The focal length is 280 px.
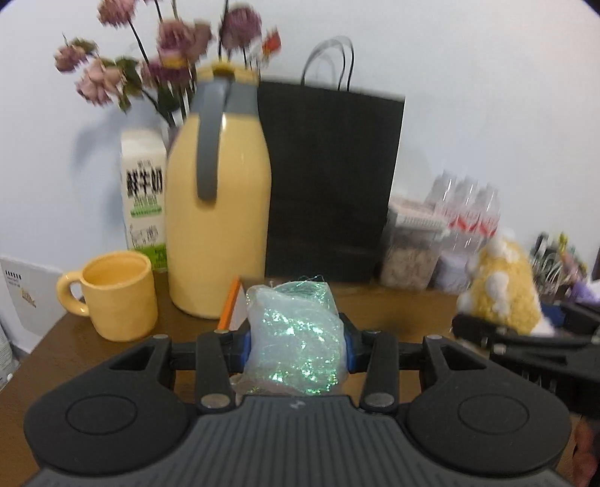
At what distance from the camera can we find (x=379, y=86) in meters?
0.468

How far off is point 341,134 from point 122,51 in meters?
0.526

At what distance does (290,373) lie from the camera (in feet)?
0.337

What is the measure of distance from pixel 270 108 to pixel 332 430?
0.437 meters

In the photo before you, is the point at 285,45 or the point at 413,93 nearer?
the point at 285,45

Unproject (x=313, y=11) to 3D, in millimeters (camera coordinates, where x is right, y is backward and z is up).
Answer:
(30, -402, 471)

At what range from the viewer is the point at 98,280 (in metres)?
0.289

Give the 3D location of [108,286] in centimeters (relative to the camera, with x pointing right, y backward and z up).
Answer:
(-20.2, -24.7, -3.9)

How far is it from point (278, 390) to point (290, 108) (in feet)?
1.333

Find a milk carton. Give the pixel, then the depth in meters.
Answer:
(144, 195), 0.375 meters

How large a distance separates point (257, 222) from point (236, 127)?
0.381ft

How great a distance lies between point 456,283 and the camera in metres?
0.479

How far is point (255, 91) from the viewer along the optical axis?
301 mm

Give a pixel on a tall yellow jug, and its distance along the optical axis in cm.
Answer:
(218, 210), 29.6 cm

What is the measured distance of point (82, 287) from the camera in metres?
0.246

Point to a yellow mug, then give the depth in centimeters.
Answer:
[120,296], 25.6 centimeters

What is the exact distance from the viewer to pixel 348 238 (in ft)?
1.527

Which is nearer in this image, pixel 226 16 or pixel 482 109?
pixel 226 16

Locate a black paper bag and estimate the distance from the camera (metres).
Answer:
(330,180), 0.434 metres

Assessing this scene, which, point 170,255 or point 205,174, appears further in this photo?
point 170,255

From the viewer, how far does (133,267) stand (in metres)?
0.318
